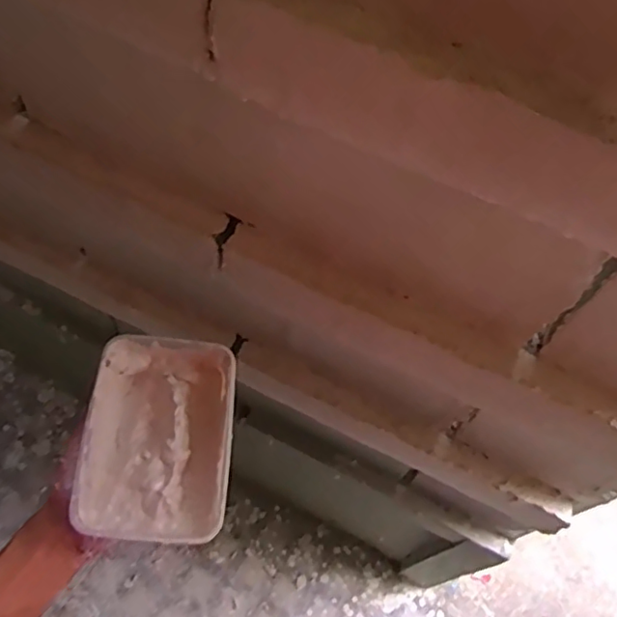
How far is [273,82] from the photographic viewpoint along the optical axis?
413mm

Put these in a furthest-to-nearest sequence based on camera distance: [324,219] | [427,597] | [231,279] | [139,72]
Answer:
[427,597], [231,279], [324,219], [139,72]

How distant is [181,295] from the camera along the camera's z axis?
2.670 ft

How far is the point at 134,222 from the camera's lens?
72.4 cm

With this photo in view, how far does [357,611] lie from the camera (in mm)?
1444

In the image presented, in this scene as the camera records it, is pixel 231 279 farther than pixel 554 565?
No

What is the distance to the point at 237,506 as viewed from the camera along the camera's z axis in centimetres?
151.1

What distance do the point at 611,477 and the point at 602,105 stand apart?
50.9 centimetres

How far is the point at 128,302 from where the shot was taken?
0.886 m

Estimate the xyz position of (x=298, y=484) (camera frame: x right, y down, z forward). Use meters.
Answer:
(-0.025, 0.462, 1.518)

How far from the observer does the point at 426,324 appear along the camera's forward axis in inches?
23.58

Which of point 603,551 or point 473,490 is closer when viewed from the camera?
point 473,490

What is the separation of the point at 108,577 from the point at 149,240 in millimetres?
1026

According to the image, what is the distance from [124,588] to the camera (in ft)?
4.552

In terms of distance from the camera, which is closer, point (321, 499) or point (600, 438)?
point (600, 438)

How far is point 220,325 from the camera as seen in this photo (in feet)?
2.823

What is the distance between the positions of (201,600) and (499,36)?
141.8 cm

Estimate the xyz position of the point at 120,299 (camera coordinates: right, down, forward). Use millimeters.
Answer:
(-290, -13, 897)

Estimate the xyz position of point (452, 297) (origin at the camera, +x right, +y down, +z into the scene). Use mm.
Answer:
(146, -11, 583)

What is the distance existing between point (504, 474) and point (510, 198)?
20.43 inches

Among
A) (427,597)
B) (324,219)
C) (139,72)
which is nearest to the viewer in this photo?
(139,72)

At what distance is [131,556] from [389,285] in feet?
3.808

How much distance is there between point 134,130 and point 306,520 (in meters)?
1.206
